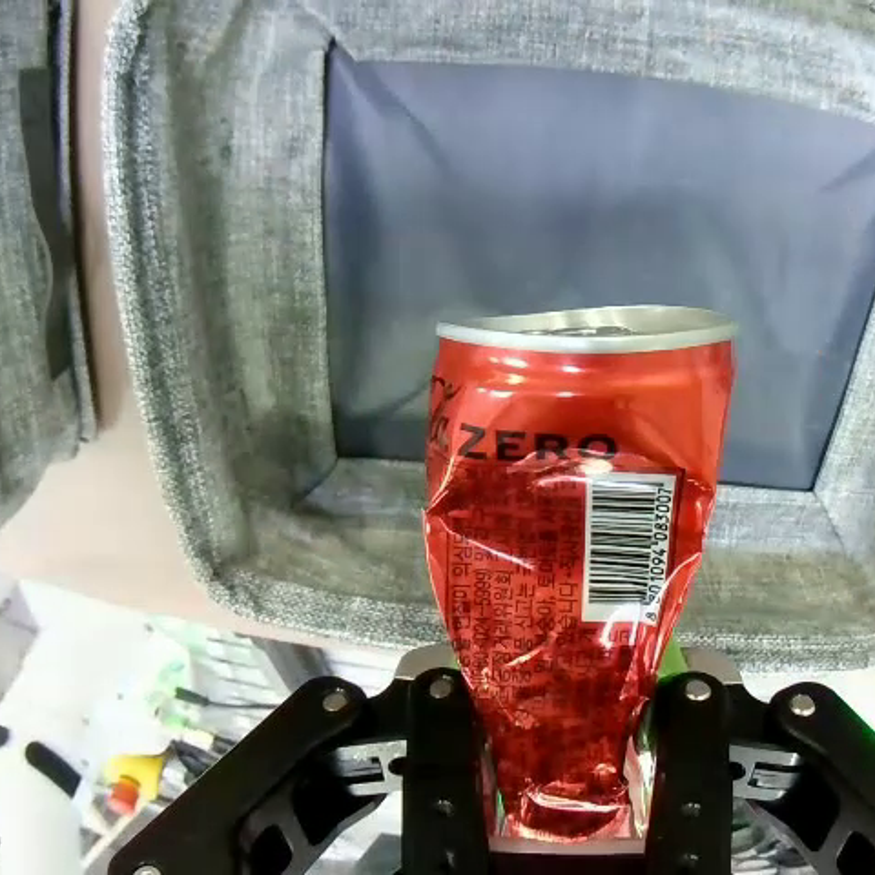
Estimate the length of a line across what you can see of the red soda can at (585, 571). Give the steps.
Physical span ~ 4.2 cm
Endpoints: (427, 553), (691, 583)
Apparent span = sqrt((691 - 427)**2 + (583 - 553)**2) = 266 px
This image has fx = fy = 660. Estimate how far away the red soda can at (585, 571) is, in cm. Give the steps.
Depth = focal length * physical span / apparent span = 660 * 4.2 / 266 = 10.4 cm
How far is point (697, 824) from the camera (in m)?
0.077
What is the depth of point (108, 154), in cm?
13.5
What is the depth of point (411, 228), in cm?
22.1
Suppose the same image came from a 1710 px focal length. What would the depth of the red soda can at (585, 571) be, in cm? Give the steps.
Depth = focal length * physical span / apparent span = 1710 * 4.2 / 266 = 27.0 cm
